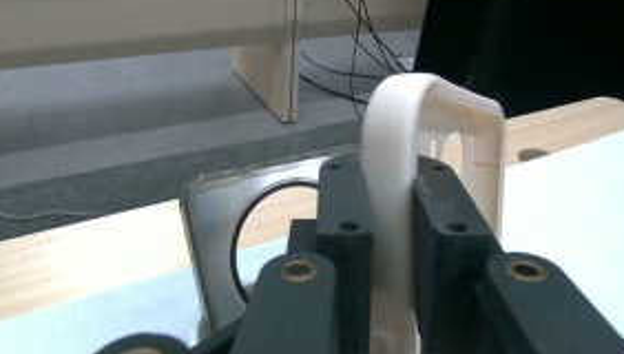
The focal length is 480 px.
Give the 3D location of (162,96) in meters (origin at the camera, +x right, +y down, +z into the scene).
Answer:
(-0.605, -0.331, 1.989)

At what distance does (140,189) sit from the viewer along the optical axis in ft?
4.832

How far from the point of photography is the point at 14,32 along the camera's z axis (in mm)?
1315

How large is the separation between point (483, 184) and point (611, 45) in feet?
4.023

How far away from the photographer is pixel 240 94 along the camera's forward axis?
2042 millimetres

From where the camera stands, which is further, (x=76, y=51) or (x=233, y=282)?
(x=76, y=51)

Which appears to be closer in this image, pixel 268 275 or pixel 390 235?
pixel 268 275

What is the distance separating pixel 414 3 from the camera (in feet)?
5.783

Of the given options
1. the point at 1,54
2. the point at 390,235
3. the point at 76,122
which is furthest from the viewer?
the point at 76,122

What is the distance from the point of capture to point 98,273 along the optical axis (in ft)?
1.103

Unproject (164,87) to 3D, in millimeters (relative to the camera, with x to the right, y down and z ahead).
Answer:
(-616, -379, 2054)

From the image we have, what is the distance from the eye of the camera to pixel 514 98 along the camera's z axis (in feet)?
4.749

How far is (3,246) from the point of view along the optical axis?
13.90 inches

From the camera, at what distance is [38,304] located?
312 mm

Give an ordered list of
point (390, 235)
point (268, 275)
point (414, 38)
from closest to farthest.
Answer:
point (268, 275) → point (390, 235) → point (414, 38)

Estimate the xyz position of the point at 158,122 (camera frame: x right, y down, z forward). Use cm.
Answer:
(-56.4, -20.2, 180.6)

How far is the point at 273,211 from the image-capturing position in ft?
1.310

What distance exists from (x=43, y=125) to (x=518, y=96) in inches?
63.76

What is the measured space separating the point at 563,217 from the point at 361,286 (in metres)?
0.354

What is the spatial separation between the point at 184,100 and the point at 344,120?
2.125ft

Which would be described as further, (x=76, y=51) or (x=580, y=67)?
(x=76, y=51)

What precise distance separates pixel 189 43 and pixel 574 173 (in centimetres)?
133.5
